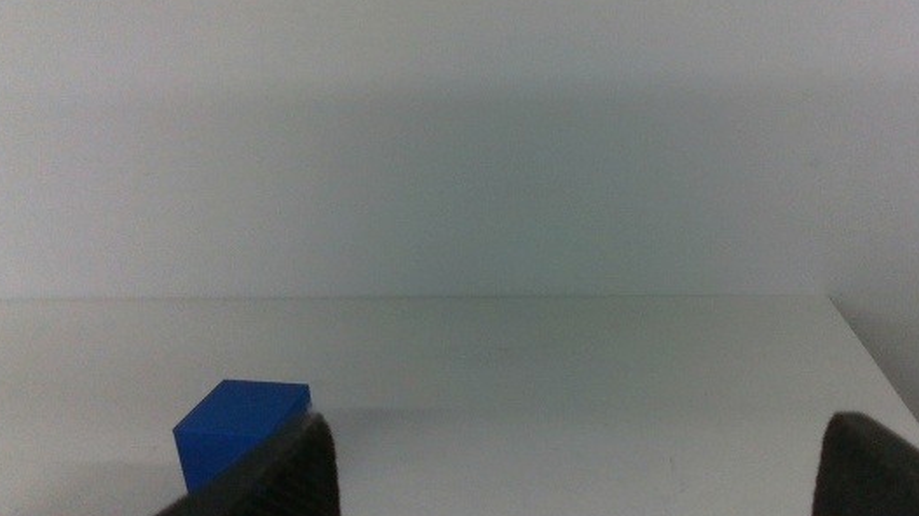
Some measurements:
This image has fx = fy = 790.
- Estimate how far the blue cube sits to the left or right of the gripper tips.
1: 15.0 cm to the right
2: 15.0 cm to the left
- 2
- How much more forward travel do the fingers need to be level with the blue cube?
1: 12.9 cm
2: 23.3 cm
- 2
